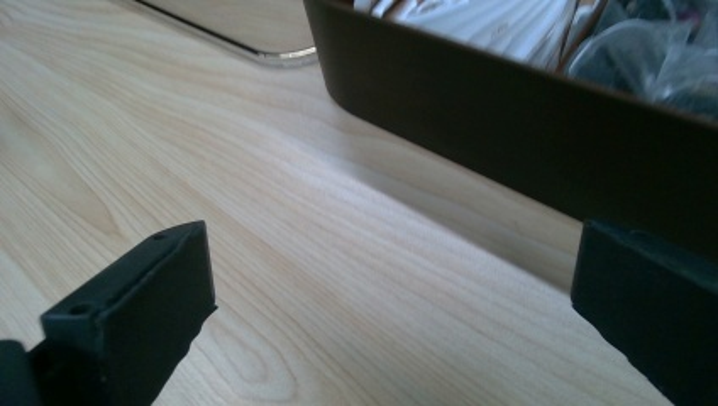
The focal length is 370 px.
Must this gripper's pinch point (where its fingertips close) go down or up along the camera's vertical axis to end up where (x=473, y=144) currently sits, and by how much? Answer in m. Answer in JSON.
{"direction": "up", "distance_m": 0.031}

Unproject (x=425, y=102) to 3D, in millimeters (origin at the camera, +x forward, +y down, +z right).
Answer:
(152, -41, 28)

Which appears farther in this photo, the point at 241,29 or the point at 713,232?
the point at 241,29

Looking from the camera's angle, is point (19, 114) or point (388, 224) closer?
point (388, 224)

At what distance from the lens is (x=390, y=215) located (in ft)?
0.537

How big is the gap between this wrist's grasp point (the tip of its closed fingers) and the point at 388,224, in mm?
50

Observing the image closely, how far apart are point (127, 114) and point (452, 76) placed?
0.195 meters

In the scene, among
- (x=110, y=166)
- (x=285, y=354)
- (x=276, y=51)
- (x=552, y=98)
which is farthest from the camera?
(x=276, y=51)

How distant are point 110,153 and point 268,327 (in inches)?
5.63

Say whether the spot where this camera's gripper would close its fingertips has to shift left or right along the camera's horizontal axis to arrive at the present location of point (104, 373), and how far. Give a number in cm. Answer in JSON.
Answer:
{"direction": "left", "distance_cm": 4.7}

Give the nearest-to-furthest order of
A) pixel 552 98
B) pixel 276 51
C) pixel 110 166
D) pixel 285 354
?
pixel 552 98 → pixel 285 354 → pixel 110 166 → pixel 276 51

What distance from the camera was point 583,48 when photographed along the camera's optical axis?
12.6 cm

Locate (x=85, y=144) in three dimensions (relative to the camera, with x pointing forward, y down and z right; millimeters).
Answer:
(212, -34, -159)

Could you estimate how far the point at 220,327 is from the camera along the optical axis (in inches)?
5.83

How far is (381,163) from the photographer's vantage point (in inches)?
7.03

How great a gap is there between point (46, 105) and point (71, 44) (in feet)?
0.208

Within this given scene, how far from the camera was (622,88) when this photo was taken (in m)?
0.119

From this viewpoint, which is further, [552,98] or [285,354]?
[285,354]

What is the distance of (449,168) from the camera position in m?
0.172

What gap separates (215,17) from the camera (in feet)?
0.859

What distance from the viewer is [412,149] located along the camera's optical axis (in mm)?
180

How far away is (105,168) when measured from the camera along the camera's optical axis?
0.201m

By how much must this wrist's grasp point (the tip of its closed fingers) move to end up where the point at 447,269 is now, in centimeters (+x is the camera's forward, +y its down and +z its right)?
(3.6, 2.0, 2.7)

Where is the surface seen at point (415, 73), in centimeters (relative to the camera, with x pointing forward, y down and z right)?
(14.3, -5.0, 2.2)

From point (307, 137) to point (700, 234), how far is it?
0.163 meters

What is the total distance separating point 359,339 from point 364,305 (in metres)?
0.013

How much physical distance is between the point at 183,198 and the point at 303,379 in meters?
0.107
